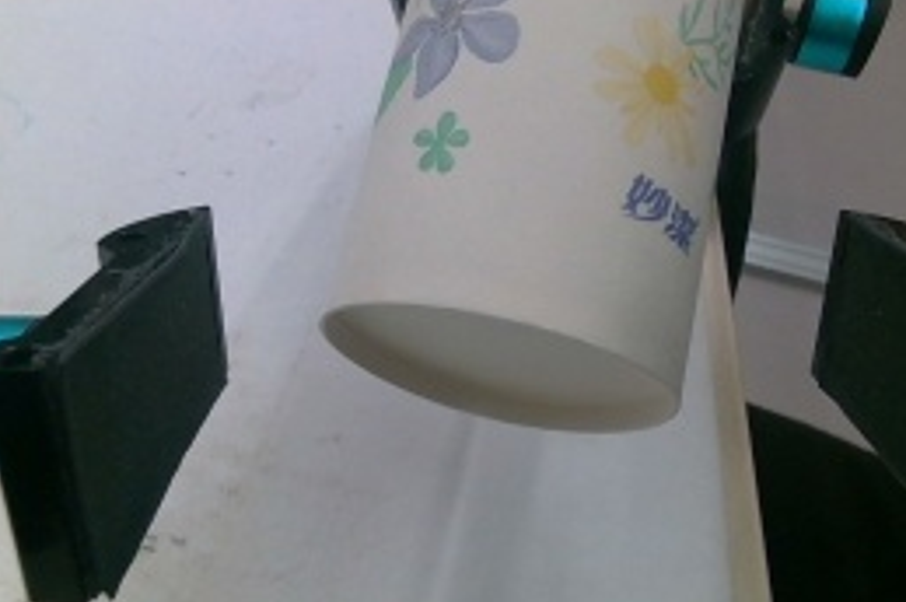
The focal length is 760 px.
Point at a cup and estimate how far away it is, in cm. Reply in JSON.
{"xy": [533, 138], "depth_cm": 10.2}
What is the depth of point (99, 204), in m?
0.306
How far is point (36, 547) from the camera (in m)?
0.072
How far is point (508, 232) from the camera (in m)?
0.098
